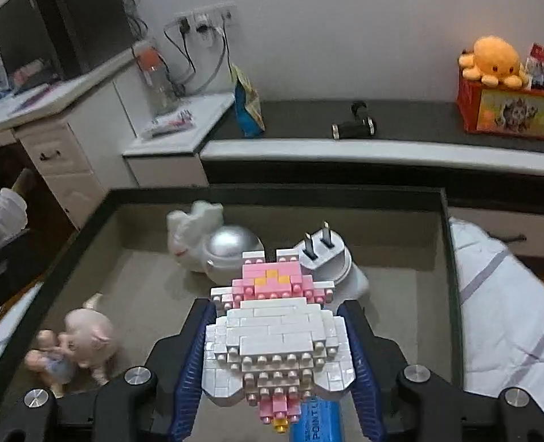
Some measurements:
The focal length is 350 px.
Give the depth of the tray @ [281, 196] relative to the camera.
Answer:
25.4 cm
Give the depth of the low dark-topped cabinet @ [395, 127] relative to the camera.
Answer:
96.0 cm
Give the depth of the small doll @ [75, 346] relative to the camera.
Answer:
19.6 cm
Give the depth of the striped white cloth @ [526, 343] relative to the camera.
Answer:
17.3 cm
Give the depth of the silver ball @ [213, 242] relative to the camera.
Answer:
23.8 cm
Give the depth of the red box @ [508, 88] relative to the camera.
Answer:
75.3 cm
